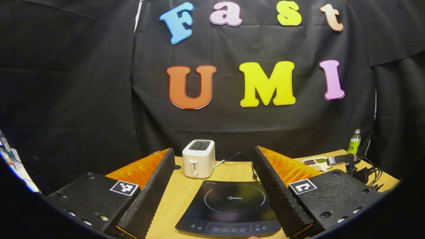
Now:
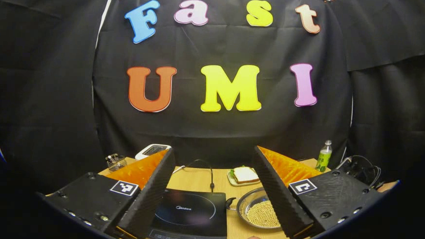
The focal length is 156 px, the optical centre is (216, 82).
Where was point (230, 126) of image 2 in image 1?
[268, 120]
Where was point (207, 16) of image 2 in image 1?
[241, 17]
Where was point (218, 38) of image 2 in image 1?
[253, 37]
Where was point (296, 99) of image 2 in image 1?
[326, 93]
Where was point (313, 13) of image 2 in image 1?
[336, 12]
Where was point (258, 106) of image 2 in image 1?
[292, 100]
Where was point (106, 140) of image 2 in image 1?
[145, 138]
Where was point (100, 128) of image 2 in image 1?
[138, 126]
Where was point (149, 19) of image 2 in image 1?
[185, 20]
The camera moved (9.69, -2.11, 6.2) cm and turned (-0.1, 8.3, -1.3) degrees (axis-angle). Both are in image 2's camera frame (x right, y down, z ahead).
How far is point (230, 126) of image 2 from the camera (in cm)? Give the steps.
In image 1: (268, 120)
Lens distortion: too large to triangulate
Estimated depth ~ 82.5 cm
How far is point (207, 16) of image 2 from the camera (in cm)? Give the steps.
In image 1: (241, 17)
Lens distortion: too large to triangulate
Estimated depth ~ 93.4 cm
